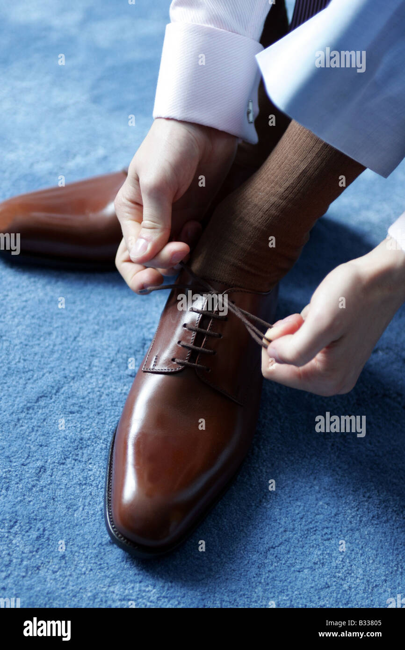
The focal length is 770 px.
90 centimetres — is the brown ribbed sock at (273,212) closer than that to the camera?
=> Yes.
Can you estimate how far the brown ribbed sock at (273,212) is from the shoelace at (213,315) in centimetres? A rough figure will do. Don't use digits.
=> Nine centimetres.
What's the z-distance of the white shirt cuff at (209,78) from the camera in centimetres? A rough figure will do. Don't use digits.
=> Fifty-five centimetres.
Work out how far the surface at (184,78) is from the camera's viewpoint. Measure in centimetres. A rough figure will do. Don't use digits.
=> Fifty-four centimetres.
